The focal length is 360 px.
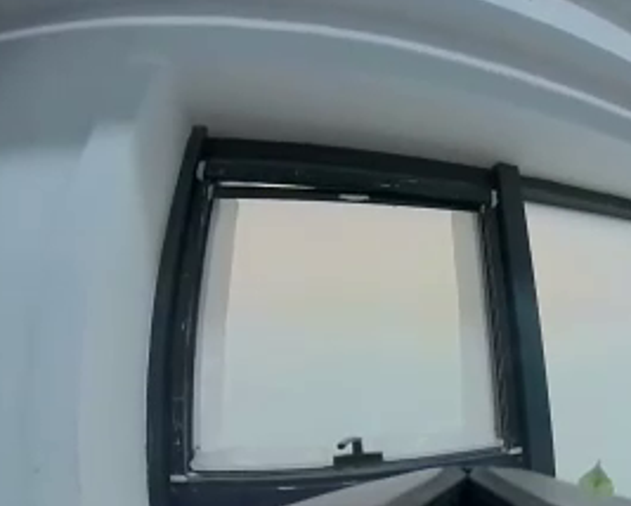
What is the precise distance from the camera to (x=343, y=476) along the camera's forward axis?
0.720 metres

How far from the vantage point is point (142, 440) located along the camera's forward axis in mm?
709

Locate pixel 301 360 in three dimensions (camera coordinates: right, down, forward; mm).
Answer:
(-42, 255, 864)

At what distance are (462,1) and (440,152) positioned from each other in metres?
0.410

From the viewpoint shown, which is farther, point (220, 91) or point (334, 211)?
point (334, 211)

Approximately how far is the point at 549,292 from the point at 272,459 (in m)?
0.877

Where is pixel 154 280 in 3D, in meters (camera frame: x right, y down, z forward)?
(-0.362, 0.055, 0.837)

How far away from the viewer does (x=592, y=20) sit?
0.654 m

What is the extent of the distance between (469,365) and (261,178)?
732mm

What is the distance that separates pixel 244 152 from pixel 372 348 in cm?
61.7

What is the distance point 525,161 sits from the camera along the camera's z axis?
3.074 feet

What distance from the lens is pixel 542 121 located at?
2.518ft

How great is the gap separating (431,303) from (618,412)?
0.687 m

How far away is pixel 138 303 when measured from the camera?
2.481 feet

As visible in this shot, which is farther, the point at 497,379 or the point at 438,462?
the point at 497,379

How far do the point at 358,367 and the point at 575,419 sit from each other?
635 mm

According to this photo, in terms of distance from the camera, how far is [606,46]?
0.704 metres

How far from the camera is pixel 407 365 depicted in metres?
0.852

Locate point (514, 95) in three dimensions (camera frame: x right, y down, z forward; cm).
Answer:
(46.5, -41.6, 76.9)

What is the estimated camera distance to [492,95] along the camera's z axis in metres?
0.762

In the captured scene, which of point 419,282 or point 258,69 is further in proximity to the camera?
point 419,282
